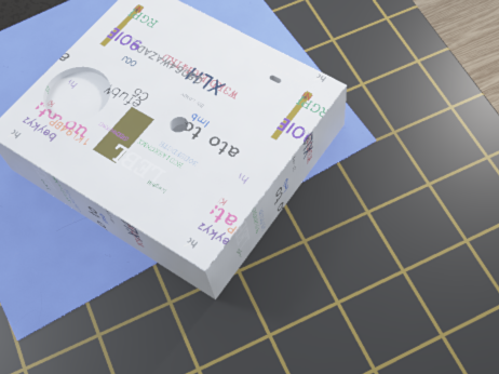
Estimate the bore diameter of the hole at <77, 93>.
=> ~2.0 inches
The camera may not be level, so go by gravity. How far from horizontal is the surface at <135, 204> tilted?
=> ~0°
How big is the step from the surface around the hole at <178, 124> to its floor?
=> ~0.4 inches
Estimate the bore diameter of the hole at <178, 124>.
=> ~0.5 inches
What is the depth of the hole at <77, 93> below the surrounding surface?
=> ~0.2 inches
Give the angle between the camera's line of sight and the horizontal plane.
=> ~61°
